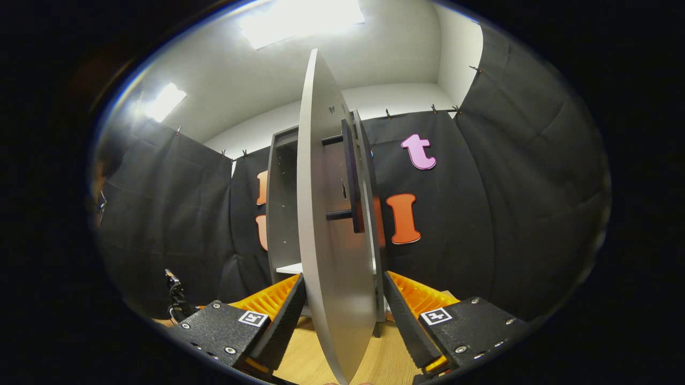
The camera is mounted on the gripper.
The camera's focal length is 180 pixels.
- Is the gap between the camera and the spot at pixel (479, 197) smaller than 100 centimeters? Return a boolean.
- true
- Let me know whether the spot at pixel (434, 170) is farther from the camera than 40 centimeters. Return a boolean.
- true
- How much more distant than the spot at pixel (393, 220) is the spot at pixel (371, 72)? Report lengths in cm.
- Close to 78.5 centimeters.
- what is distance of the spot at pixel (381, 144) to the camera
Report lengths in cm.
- Around 86.6 centimeters.
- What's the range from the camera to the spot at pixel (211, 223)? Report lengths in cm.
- Roughly 92.6 centimeters from the viewpoint.
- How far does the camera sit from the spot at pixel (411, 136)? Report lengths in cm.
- Looks like 82.2 centimeters.
